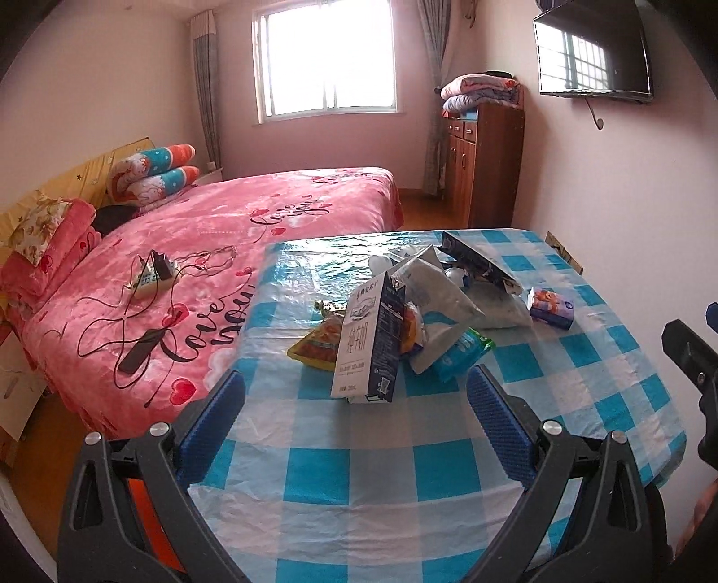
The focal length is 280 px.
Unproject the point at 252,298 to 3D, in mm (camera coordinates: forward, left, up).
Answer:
(437, 171, -10)

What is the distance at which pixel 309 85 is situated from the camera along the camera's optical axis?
218.2 cm

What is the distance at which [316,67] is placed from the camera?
6.717ft

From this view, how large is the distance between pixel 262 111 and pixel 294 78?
493 mm

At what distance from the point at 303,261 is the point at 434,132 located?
93.45 inches

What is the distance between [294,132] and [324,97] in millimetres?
477

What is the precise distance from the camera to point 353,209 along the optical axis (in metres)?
0.955

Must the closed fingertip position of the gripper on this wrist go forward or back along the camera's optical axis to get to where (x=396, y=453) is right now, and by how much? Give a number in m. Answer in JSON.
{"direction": "forward", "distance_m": 0.088}

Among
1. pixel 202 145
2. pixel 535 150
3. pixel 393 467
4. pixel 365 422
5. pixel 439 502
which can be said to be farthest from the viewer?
pixel 202 145

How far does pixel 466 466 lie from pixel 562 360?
0.198m

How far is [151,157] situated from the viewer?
1372mm

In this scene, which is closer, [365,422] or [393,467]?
[393,467]

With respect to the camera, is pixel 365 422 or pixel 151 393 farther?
pixel 151 393

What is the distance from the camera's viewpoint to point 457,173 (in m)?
1.863

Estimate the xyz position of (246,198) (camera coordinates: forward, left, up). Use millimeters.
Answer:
(1267, 554, 477)

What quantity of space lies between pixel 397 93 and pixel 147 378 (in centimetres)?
274.2

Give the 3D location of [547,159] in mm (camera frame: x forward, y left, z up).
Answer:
(1018, -972, 671)

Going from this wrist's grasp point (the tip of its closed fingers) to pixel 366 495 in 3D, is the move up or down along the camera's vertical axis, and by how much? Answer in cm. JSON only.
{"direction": "down", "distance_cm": 13.8}

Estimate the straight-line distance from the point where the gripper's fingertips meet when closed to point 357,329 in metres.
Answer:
0.143

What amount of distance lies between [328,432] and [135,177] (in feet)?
6.839

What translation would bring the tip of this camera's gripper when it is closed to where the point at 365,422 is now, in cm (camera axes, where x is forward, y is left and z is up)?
(11.8, -1.0, -9.3)

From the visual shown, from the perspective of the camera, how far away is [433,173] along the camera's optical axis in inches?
95.06

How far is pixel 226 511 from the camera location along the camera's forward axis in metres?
0.166

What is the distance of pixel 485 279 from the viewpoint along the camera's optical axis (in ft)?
1.154

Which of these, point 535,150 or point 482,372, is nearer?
point 482,372

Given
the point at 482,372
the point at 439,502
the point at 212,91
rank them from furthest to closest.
1. the point at 212,91
2. the point at 439,502
3. the point at 482,372

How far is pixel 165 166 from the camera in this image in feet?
5.036
